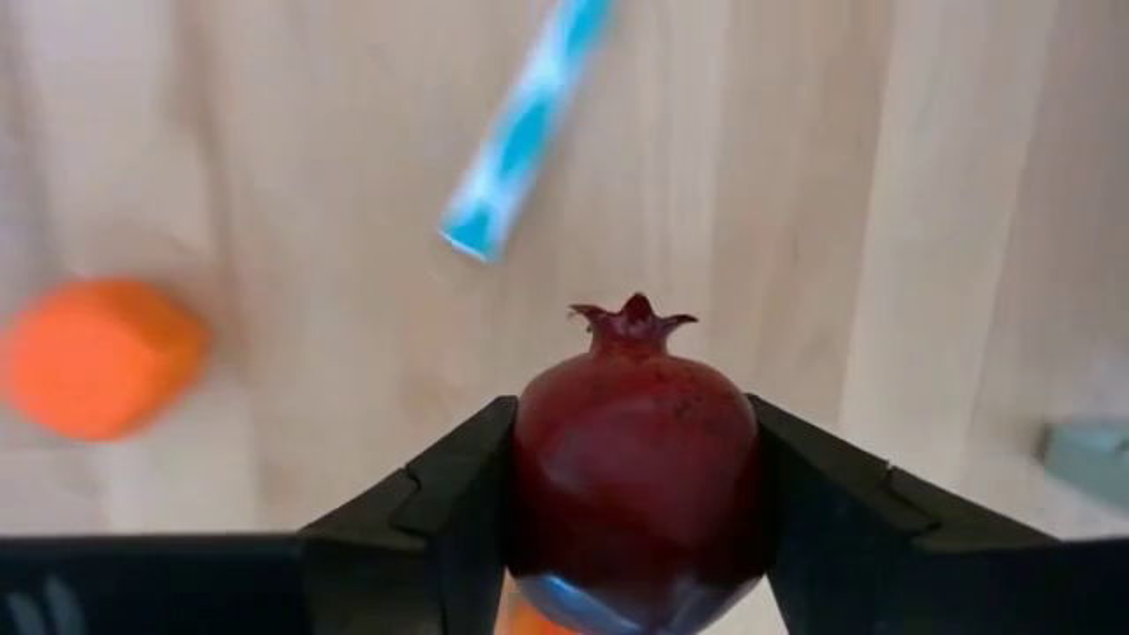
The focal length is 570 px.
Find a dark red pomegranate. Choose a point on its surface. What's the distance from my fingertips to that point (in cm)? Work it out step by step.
Where the fingertips would meet: pixel (622, 417), depth ≈ 10.9 cm
Dark red pomegranate: pixel (637, 526), depth ≈ 8.0 cm
Forward = object depth − fingertip depth = 8.0 − 10.9 = -2.9 cm
Right of the fingertips ≈ -0.1 cm
Down from the fingertips ≈ 1.1 cm
Total distance = √(forward² + right² + down²) = √((-2.9)² + (-0.1)² + 1.1²) = 3.1 cm
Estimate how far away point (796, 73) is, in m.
0.17
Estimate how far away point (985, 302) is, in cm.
18.7
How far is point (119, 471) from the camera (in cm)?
17.8
